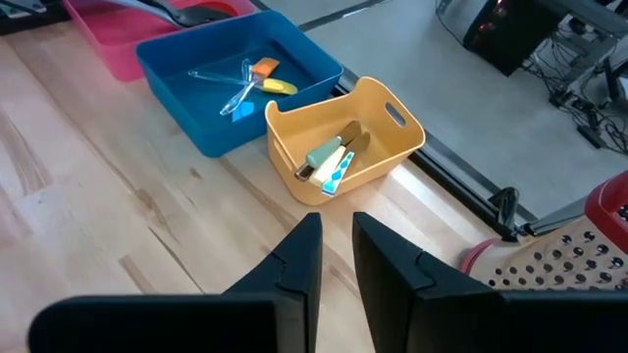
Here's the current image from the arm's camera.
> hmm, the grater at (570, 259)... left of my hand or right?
right
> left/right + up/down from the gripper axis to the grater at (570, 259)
right by 22.5 centimeters and down by 11.9 centimeters
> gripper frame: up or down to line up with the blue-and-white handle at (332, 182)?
down
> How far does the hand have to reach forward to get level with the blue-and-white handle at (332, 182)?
21.9 centimeters
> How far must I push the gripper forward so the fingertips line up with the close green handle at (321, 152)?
25.8 centimeters
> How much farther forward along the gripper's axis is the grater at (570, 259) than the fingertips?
14.7 centimeters
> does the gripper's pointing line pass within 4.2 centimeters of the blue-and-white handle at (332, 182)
no
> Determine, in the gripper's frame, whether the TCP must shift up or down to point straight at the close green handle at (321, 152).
down
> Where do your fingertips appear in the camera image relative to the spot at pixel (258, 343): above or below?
above
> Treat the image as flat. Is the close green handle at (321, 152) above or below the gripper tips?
above
